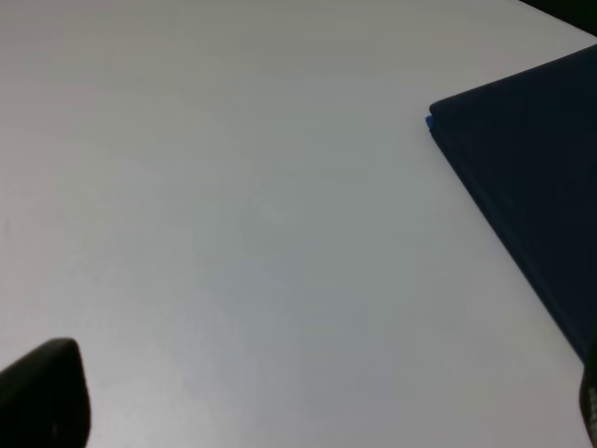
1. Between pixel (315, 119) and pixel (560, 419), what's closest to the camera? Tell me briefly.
Pixel (560, 419) is closer to the camera.
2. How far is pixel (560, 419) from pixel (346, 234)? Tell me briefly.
About 0.168 metres.
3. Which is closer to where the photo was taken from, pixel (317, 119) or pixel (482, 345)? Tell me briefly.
Pixel (482, 345), it seems.
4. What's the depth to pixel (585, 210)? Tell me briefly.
Estimated at 0.394 metres.
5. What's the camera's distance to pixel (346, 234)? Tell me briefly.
0.408 metres, roughly.
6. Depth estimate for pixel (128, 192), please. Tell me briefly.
Its depth is about 0.438 metres.
